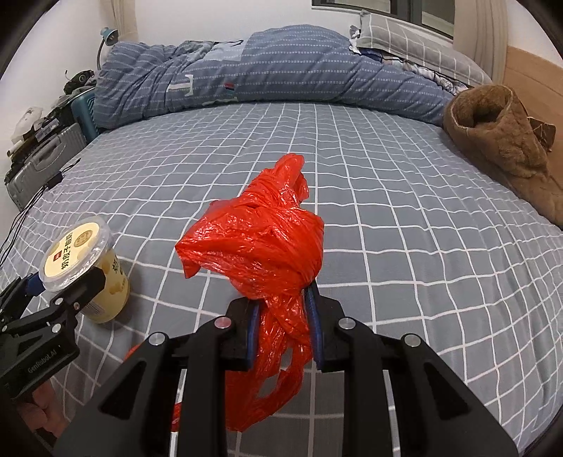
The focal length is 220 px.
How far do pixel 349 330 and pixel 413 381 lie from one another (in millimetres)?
31

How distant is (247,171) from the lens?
32.6cm

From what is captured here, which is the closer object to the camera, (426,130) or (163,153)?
(163,153)

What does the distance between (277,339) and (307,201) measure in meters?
0.199

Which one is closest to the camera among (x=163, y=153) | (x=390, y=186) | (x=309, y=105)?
(x=390, y=186)

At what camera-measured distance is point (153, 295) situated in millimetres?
176

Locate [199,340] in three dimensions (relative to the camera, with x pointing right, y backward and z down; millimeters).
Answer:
(-30, -64, 38)

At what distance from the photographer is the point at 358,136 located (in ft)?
1.449

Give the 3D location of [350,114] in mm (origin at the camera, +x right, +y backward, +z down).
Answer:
(195, -569, -347)

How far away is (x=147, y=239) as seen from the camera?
225 millimetres

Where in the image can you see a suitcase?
(42, 158)

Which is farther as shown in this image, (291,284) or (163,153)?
(163,153)

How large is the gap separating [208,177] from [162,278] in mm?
182

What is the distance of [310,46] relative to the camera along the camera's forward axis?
20.33 inches

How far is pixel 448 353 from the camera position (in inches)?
4.95

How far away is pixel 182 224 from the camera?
243mm

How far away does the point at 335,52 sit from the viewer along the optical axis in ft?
1.695

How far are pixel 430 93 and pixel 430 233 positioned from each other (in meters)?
0.645
